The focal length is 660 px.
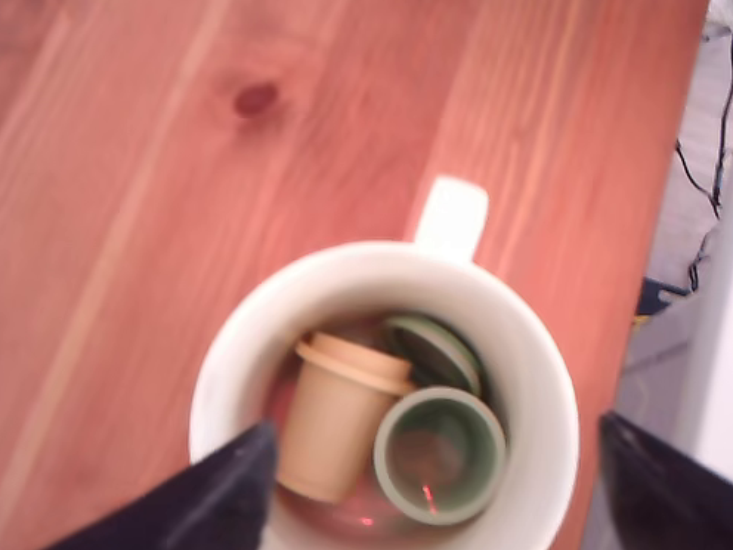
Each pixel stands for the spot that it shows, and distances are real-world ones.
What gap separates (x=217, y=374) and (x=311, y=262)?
0.03 meters

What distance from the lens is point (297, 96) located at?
242 millimetres

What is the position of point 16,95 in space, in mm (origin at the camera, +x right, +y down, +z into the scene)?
(-118, -61, 237)

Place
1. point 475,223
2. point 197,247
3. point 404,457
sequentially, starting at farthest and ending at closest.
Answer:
point 197,247 > point 404,457 > point 475,223

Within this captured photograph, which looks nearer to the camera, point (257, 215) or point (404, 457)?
point (404, 457)

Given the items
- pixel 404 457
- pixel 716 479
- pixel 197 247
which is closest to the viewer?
pixel 716 479

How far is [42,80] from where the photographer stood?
23.9 centimetres

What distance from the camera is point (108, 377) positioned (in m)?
0.22

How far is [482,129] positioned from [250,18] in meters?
0.09

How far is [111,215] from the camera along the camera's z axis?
0.753 ft

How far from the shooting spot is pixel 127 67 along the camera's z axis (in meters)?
0.24

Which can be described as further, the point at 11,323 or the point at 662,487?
the point at 11,323

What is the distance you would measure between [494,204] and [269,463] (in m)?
0.14

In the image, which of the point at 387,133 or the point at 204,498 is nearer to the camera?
the point at 204,498

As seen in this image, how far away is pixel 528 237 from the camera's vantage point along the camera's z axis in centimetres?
23.4

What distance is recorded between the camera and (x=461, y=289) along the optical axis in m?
0.16

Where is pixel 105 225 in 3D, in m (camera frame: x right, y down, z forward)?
(-0.086, -0.016, 0.229)

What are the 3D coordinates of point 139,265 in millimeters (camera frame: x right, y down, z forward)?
(-75, -3, 227)

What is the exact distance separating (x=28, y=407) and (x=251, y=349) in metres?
0.10

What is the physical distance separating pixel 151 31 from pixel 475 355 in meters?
0.16

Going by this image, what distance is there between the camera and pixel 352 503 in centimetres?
20.5

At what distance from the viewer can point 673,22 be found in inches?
10.06

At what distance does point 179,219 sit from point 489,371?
118mm
